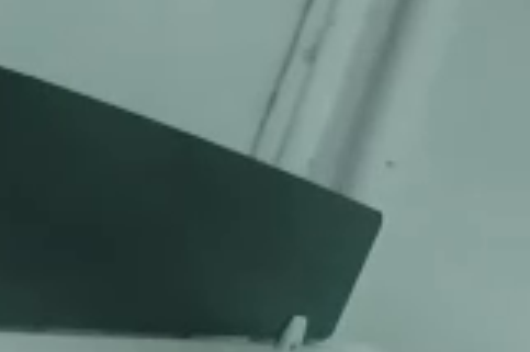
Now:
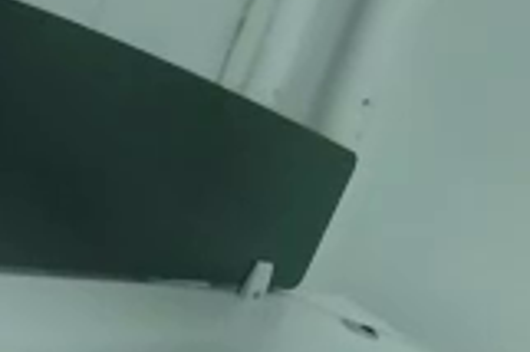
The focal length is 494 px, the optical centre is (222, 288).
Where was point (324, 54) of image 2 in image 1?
[349, 121]
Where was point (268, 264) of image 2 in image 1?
[303, 318]
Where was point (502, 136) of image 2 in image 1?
[517, 189]
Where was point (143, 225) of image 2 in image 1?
[190, 287]
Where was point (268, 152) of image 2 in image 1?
[301, 217]
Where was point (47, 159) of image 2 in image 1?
[108, 232]
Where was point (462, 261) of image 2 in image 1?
[484, 309]
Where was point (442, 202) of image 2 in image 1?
[463, 253]
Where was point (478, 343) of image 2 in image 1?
out of view
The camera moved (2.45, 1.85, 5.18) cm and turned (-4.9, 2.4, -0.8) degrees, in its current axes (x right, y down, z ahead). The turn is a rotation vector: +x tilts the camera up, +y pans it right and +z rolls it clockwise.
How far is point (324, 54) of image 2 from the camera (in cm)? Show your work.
Same point in image 1: (349, 121)
Lens distortion: too large to triangulate
Depth by eye ≈ 76.6 cm
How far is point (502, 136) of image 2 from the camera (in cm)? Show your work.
Same point in image 1: (517, 189)
Lens distortion: too large to triangulate
Depth by eye ≈ 75.9 cm
